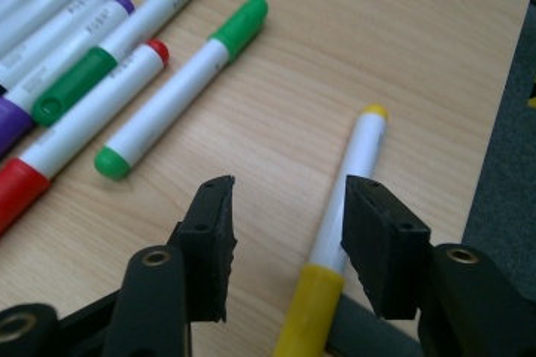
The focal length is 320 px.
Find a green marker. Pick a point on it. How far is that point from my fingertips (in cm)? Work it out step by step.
Where the fingertips would meet: pixel (287, 197), depth ~ 11.2 cm
Green marker: pixel (133, 140), depth ~ 14.8 cm
Ahead = object depth - fingertip depth = 14.8 - 11.2 = 3.6 cm
Right of the fingertips ~ -6.7 cm
Down from the fingertips ~ -2.4 cm
Distance = sqrt(ahead**2 + right**2 + down**2) = sqrt(3.6**2 + (-6.7)**2 + (-2.4)**2) = 8.0 cm
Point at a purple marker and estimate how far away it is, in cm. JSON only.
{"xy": [2, 122], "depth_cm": 14.4}
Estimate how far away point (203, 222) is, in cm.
7.4
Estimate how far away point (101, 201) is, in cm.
14.7
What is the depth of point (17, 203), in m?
0.133
